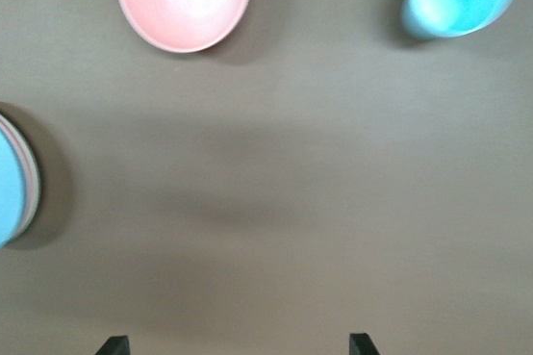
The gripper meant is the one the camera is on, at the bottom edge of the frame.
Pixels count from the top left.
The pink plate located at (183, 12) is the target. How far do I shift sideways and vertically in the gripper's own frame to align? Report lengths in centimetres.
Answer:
Left by 7.7 centimetres, then up by 23.9 centimetres.
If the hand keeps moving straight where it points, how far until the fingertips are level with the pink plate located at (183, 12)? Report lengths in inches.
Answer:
About 10.6 inches.
